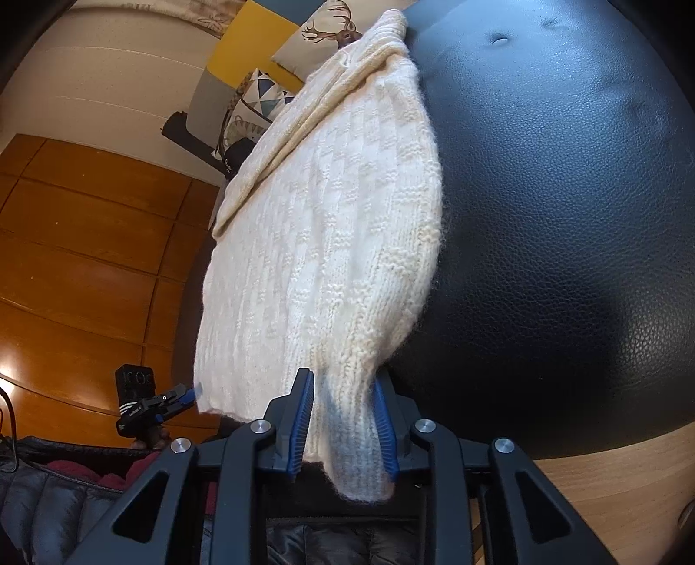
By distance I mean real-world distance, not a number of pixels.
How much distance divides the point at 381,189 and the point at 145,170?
192.4 centimetres

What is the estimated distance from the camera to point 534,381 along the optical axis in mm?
77

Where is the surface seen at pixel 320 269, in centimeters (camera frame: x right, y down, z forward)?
(-1.3, -2.1, 16.6)

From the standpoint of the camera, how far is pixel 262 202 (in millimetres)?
326

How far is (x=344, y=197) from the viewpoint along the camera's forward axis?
0.573ft

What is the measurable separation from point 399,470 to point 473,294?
3.01 inches

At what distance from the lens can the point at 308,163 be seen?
0.792ft

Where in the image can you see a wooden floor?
(87, 243)

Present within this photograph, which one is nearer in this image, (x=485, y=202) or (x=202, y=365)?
(x=485, y=202)

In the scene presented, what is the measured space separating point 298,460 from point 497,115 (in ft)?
0.609

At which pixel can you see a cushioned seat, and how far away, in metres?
(564,217), 0.075 metres

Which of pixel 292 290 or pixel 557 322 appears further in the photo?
pixel 292 290

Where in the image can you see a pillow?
(321,39)

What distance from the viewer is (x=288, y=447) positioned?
0.071 metres

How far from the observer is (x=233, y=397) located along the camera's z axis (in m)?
0.245

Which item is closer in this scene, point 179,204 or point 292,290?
point 292,290

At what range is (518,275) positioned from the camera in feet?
0.293

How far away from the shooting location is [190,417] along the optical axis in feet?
3.686

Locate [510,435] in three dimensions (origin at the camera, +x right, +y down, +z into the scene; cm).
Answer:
(6.6, 5.2, 8.0)

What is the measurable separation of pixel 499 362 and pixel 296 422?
0.258 ft
